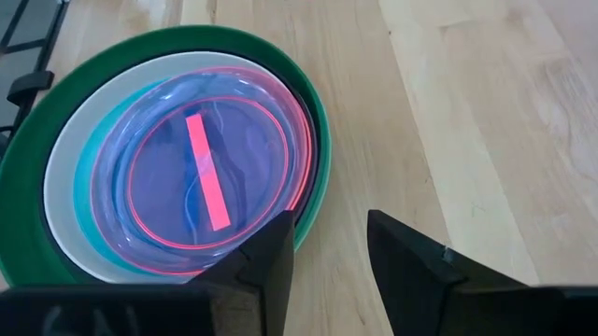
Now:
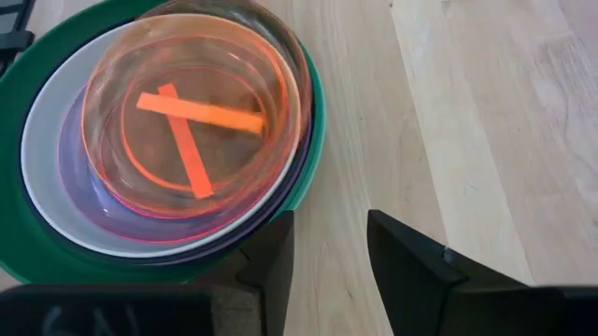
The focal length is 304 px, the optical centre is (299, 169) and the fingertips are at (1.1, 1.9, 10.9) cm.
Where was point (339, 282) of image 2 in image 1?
[351, 308]
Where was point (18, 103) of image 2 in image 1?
[40, 141]
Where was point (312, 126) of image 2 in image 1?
[318, 157]
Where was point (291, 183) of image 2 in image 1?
[300, 211]
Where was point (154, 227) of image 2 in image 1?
[168, 259]
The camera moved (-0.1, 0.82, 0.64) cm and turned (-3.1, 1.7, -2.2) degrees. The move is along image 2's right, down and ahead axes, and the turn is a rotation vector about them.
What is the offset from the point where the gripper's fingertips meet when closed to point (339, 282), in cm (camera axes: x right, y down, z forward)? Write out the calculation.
In image 1: (351, 308)
Lens distortion: small
Corrected for the turn = (351, 308) rotated by (3.1, -1.7, 2.2) degrees = (336, 290)
Disparity in y = 290 - 282 = 8 px, too small to triangulate
Estimated depth ≈ 19.8 cm
Right of the camera = (x - centre x) * depth / focal length = (339 - 299) * 19.8 / 304 = 2.6 cm
Down from the camera = (y - centre y) * depth / focal length = (282 - 169) * 19.8 / 304 = 7.4 cm
Offset = (right, down, depth) - fingertips = (2.6, 7.4, 19.8) - (1.1, 1.9, 10.9) = (1.5, 5.5, 8.9) cm
Between the fingers? no
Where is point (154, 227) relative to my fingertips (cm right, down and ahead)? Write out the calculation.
In image 1: (168, 259)
Lens distortion: small, but the parallax is too slight for a reliable depth
Estimated depth ≈ 18.4 cm
Right of the camera = (x - centre x) * depth / focal length = (154 - 299) * 18.4 / 304 = -8.8 cm
Down from the camera = (y - centre y) * depth / focal length = (227 - 169) * 18.4 / 304 = 3.5 cm
Offset = (right, down, depth) - fingertips = (-8.8, 3.5, 18.4) - (1.1, 1.9, 10.9) = (-9.9, 1.6, 7.5) cm
Between the fingers? no
